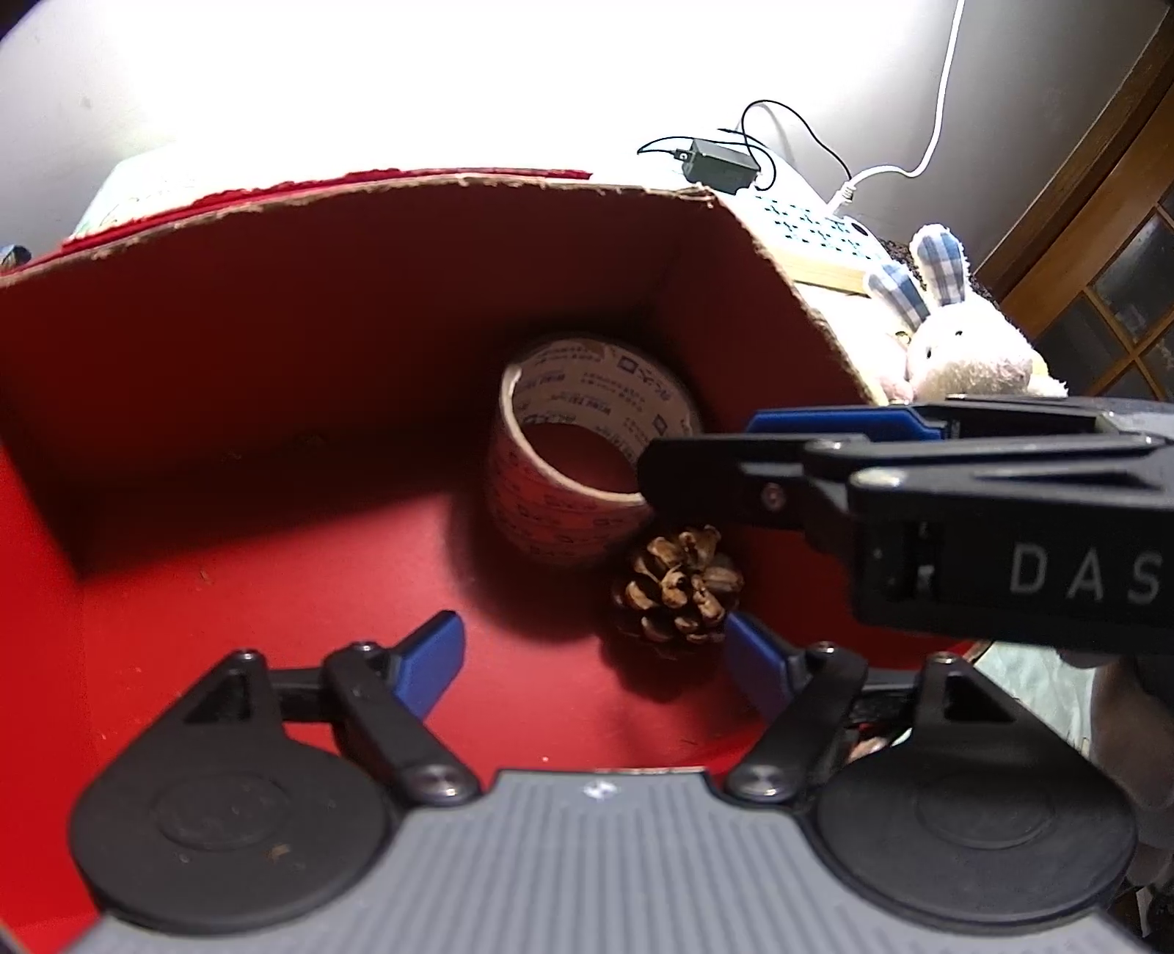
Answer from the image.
Q1. To carry something from the white rabbit plush over to the pine cone, which direction in the camera image does the arm travel, left or right?
a: left b: right
A1. a

Q2. Tap the pine cone on its side nearest the white rabbit plush. Does it scoot left or right as the camera sees it?
a: right b: left
A2. b

Q3. Plotting raw top-origin pixel (x, y) centers on a standard y-up chart, which point sits nearer the chart's top, the pine cone or the white rabbit plush?
a: the white rabbit plush b: the pine cone
A3. b

Q4. Suppose the image is mirrored top-to-bottom; is the pine cone then positioned higher in it than the white rabbit plush?
a: yes b: no
A4. a

